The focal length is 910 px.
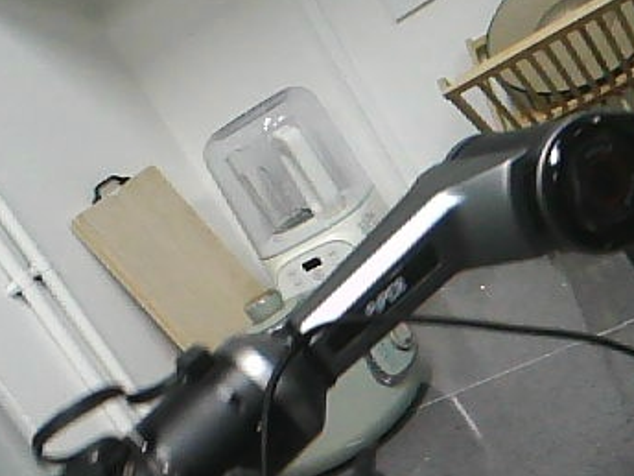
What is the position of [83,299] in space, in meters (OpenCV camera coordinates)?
(-0.296, 0.079, 1.148)

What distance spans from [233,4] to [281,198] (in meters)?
0.347

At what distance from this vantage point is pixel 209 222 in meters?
1.537

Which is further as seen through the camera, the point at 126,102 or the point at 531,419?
the point at 126,102

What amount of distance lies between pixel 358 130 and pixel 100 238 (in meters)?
0.478

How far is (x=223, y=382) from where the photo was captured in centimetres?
36.0

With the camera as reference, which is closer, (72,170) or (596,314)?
(596,314)

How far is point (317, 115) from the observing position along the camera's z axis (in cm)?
133.8

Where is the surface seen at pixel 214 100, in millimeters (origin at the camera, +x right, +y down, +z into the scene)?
(-171, -229, 1525)

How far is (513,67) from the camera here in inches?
44.48

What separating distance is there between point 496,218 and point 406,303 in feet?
0.175

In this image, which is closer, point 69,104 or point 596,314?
point 596,314

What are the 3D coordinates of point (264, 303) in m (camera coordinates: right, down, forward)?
(-0.059, 0.073, 1.008)

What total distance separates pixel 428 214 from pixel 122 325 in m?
0.862

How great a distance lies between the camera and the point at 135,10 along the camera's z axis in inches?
59.57

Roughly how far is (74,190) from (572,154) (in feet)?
3.164

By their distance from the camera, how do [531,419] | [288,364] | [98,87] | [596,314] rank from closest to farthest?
[288,364] < [531,419] < [596,314] < [98,87]

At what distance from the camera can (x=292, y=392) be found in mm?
357

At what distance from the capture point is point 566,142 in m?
0.386

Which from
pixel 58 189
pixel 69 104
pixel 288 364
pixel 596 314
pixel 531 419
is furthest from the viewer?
pixel 69 104

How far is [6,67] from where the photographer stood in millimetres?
1242

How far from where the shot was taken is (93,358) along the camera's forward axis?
110.5cm

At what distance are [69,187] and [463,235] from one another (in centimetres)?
93.3
